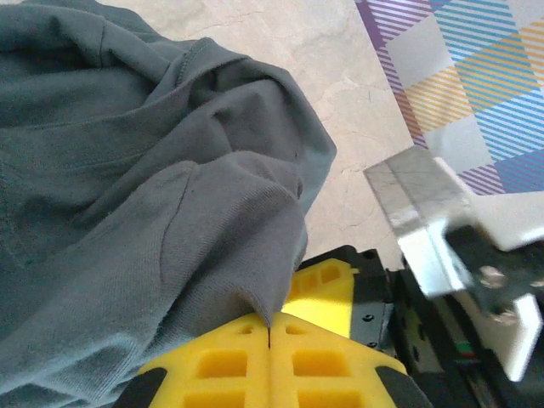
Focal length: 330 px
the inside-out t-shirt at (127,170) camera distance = 17.4 cm.
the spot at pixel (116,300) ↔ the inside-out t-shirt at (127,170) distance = 10.0 cm.
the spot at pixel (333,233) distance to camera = 37.4 cm.
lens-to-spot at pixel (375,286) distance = 15.6 cm.
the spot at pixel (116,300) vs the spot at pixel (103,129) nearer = The spot at pixel (116,300).
